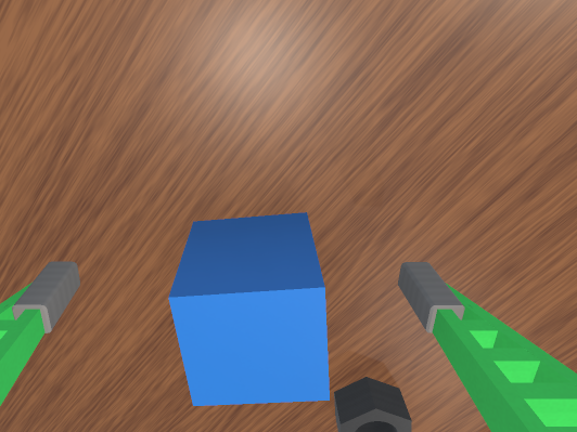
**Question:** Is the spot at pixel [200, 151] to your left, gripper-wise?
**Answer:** yes

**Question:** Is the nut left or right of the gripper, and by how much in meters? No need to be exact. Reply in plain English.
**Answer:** The lateral move that lines the hand up with the nut is 0.05 m to the right.

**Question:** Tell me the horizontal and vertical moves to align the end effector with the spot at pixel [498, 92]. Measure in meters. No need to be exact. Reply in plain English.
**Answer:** To point right at the spot at pixel [498, 92], I need to shift 0.07 m to the right and 0.05 m up.

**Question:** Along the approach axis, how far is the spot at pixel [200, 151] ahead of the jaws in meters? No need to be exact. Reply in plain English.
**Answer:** In the gripper's forward direction, the gap from the tips to the spot at pixel [200, 151] measures 0.02 m.

